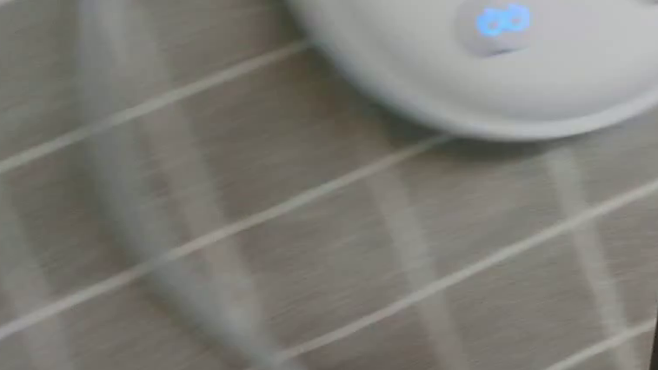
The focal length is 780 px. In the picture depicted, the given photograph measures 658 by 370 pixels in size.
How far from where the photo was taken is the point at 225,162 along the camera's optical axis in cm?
22.5

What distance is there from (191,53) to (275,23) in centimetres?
2.4

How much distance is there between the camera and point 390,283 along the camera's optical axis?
236 millimetres

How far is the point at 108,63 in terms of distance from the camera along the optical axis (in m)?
0.218

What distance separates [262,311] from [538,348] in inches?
3.39

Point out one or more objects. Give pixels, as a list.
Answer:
- white power cord [124, 205]
- blue-lit button [504, 20]

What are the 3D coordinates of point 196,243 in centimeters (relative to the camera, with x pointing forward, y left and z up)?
(23.0, 3.7, -1.7)

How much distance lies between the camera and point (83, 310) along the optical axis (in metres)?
0.232

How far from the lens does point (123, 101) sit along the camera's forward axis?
0.724 feet

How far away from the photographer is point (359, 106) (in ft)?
0.738

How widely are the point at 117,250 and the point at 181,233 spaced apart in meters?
0.018

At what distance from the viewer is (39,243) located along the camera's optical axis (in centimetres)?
22.7

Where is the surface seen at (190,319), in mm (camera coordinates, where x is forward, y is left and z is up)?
(234, 39, -38)

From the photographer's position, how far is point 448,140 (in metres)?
0.228

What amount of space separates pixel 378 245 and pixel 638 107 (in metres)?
0.087
